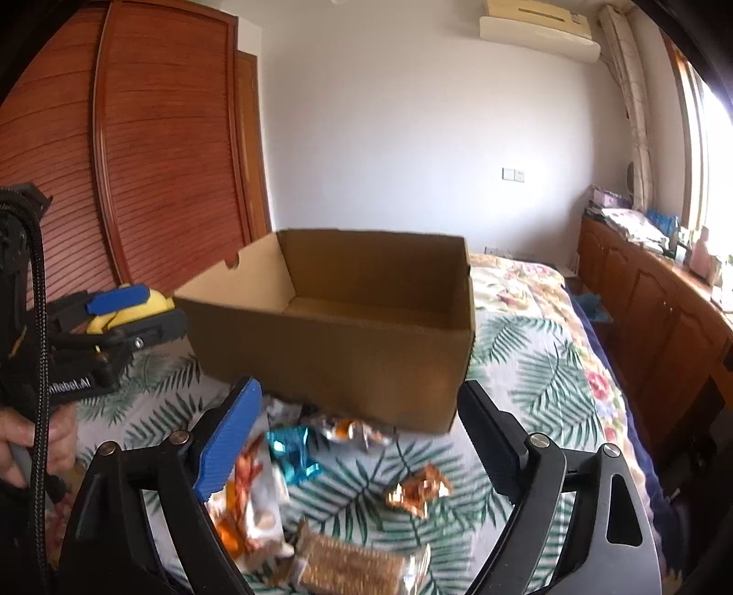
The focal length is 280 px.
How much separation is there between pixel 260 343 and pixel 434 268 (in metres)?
0.262

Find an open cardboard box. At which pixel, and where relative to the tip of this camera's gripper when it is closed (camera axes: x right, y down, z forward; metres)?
[330, 357], offset (-0.024, 0.006, 0.092)

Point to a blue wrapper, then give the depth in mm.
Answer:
[293,450], 200 mm

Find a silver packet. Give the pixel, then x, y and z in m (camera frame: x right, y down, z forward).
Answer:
(352, 430), at (-0.005, 0.104, 0.214)

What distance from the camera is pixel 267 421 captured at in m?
0.243

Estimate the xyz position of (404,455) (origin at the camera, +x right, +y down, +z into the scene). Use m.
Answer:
(0.040, 0.135, 0.224)

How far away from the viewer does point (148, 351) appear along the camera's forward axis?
0.362 metres

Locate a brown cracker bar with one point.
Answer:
(347, 568)

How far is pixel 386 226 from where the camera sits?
2.069 m

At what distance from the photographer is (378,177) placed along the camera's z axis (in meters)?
1.899

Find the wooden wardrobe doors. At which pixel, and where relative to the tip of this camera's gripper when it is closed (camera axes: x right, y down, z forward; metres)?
[137, 160], offset (-0.743, -0.516, 0.501)

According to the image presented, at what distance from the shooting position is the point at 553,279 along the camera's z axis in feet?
3.390

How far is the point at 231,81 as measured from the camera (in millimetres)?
902

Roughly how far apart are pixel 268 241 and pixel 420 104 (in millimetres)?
1768

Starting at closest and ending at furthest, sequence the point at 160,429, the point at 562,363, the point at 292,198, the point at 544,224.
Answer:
the point at 160,429 < the point at 562,363 < the point at 544,224 < the point at 292,198

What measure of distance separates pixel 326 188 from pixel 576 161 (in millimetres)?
1907

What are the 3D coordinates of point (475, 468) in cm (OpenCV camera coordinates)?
(10.1, 14.4, 20.0)

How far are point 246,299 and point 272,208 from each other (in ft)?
7.019

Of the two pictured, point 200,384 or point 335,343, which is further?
point 200,384

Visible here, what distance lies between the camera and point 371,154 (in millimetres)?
1818

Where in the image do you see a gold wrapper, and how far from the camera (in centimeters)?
(419, 490), 17.3 centimeters

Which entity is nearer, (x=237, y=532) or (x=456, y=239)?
(x=237, y=532)

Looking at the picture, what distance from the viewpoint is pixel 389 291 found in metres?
0.433
